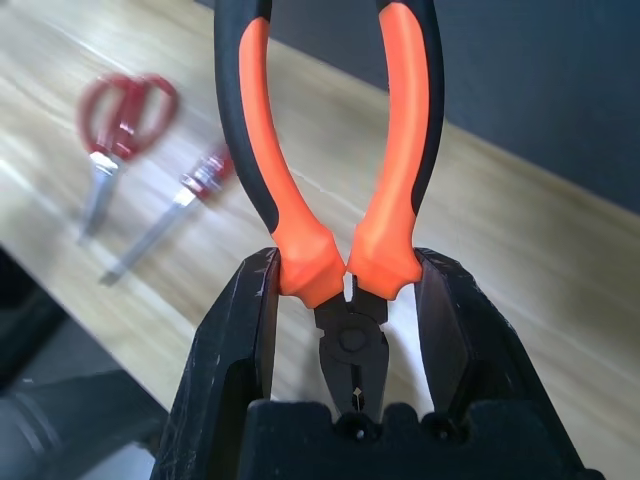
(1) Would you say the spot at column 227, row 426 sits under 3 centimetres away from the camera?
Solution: no
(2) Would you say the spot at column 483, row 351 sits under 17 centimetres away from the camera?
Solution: yes
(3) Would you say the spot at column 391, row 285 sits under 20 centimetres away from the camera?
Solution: yes
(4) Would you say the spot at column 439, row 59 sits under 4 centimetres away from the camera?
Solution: no
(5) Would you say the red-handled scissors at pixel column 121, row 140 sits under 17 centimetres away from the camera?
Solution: no
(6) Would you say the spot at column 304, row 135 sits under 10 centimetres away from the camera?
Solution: no
